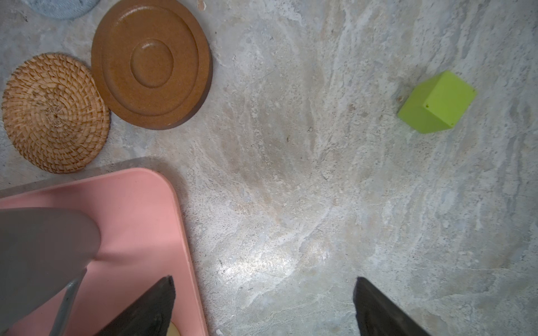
I need the distance between the fingertips and the blue-grey knit round. Measure in meters.
roughly 0.289 meters
gap between jaw tips and the green cube in meters?
roughly 0.178 meters
